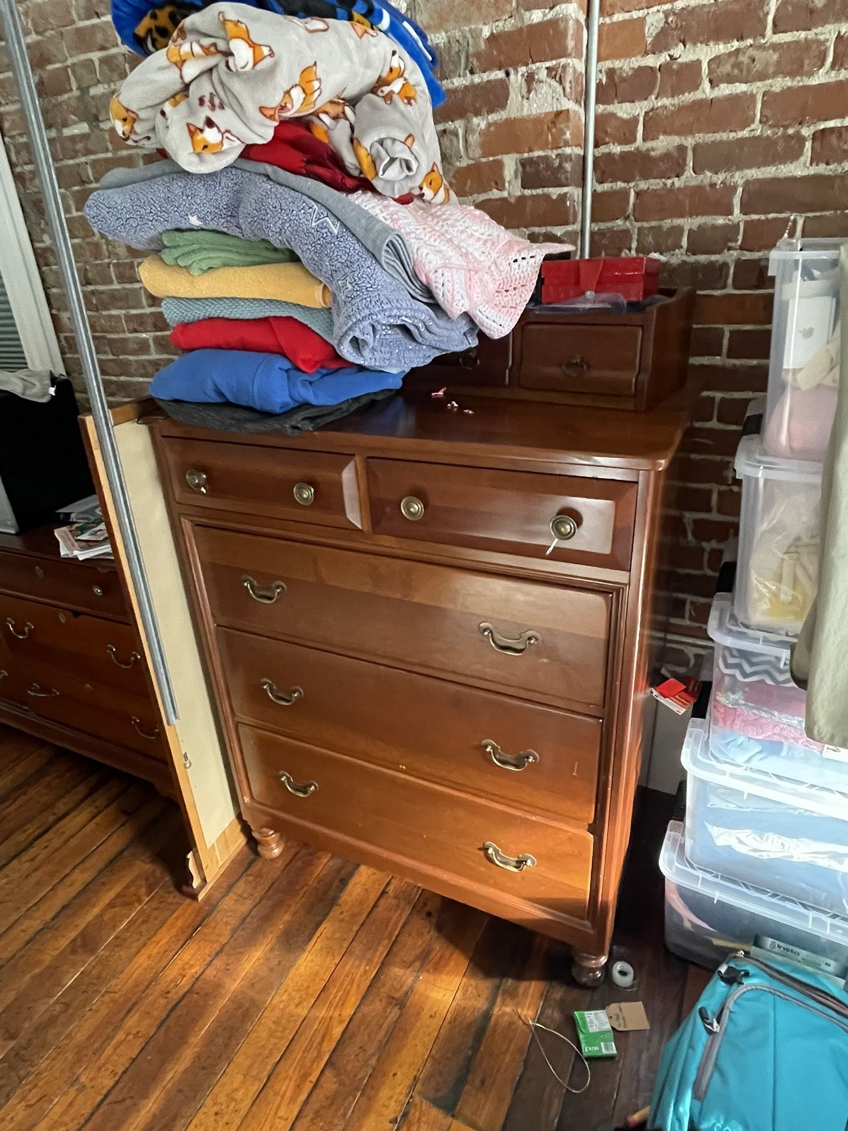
Question: How long is the red brick at 767,61 in reality, in centimeters? Tell me briefly.
Answer: Lengthwise, the red brick at 767,61 comes in at around 20cm.

